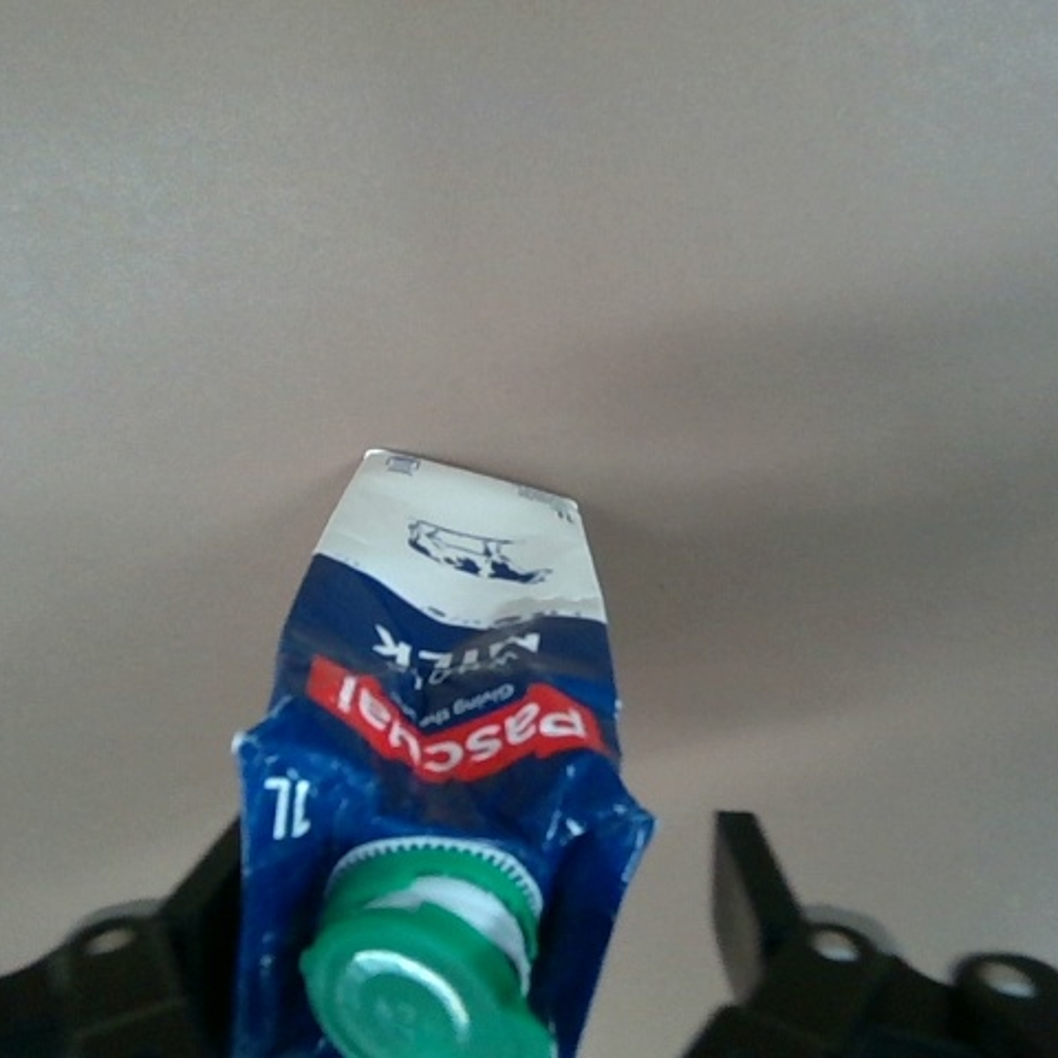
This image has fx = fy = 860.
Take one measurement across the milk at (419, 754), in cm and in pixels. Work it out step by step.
True size ~ 5.7 cm
Opposite edges: (236, 752), (618, 758)
Size in the image = sqrt((618 - 236)**2 + (758 - 752)**2) = 382 px
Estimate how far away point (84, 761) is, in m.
0.317
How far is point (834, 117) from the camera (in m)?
0.268
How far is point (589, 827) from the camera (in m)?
0.125
